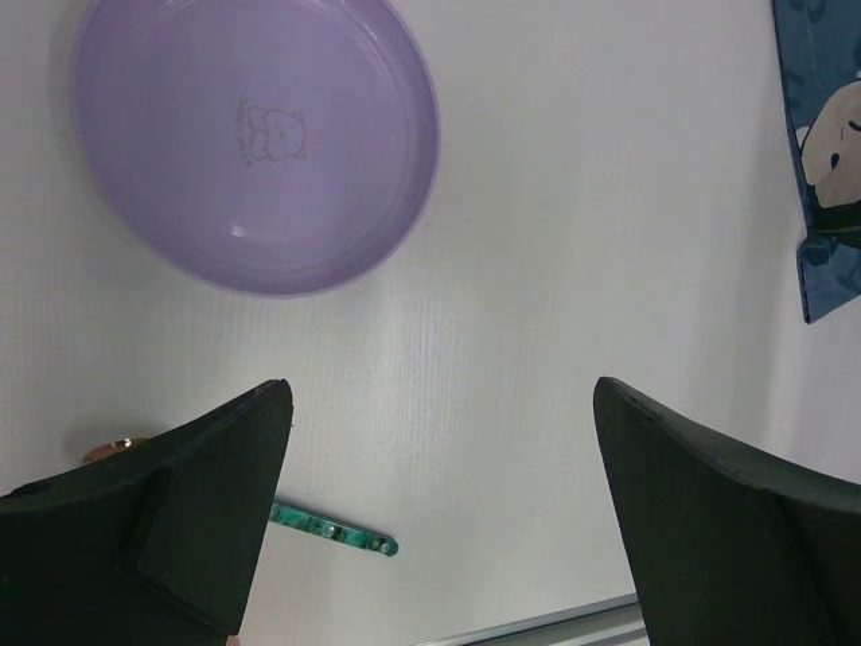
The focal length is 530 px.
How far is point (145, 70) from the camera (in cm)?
28.7
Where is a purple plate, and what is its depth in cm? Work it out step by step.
Pixel: (261, 133)
Opposite edges: (85, 147), (437, 147)
Size in the image = 437 - 85 = 352 px
Real size ≈ 20.6 cm
Depth = focal length * real size / size in the image = 530 * 20.6 / 352 = 31.0 cm
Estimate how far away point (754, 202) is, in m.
0.499
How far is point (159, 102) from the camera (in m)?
0.291
